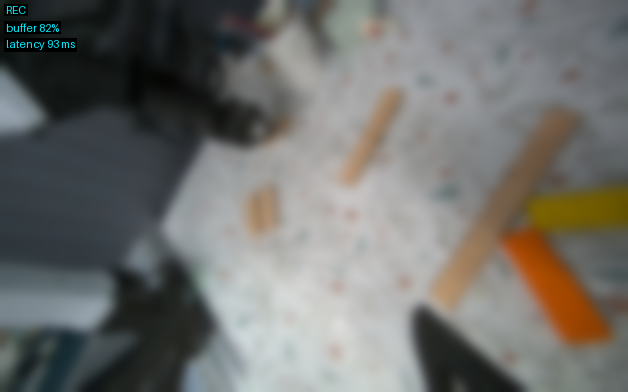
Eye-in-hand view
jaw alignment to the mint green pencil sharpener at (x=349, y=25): Right: 73 millimeters, then up: 156 millimeters.
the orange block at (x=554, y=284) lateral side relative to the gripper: Right.
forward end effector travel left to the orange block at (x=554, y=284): 80 millimeters.
